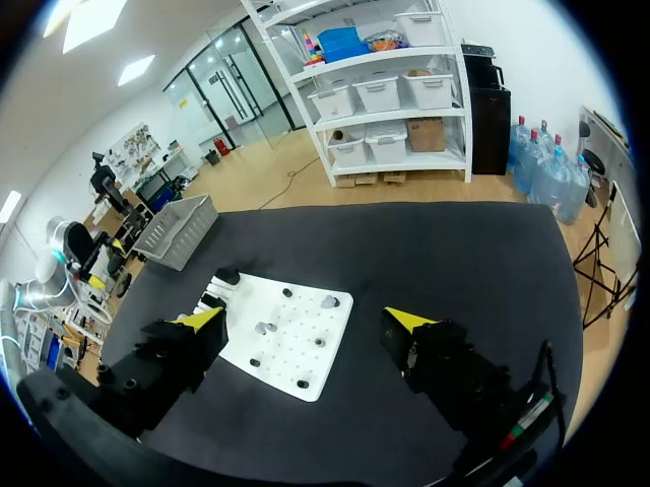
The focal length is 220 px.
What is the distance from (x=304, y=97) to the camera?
8.236 ft

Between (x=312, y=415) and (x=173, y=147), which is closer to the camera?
(x=312, y=415)

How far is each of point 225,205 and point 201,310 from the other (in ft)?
7.308

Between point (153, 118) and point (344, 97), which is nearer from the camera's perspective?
point (344, 97)

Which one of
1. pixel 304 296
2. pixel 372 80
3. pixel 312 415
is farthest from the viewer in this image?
pixel 372 80

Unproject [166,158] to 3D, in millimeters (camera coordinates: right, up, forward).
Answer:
(-2906, 1557, 3353)

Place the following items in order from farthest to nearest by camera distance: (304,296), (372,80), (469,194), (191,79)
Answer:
(191,79), (469,194), (372,80), (304,296)

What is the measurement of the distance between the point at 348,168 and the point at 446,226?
1.456 meters

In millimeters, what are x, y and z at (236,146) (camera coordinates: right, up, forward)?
(-1568, 1866, 3974)

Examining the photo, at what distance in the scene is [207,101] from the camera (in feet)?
10.570

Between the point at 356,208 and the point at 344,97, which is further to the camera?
the point at 344,97

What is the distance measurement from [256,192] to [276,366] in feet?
7.284

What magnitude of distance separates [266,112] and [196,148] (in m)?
2.006

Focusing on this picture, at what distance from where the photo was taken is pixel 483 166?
118.6cm

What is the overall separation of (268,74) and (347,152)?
242.5 centimetres

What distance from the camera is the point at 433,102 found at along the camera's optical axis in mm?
964

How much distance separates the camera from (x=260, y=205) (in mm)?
2073

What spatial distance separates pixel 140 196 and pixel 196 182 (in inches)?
45.72

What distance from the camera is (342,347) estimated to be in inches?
9.67

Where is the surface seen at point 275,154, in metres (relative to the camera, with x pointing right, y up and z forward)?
(-0.514, 1.164, 2.863)

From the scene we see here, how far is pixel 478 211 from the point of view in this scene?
0.287 m

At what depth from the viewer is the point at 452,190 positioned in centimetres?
129.0

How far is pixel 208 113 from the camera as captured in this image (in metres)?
3.435
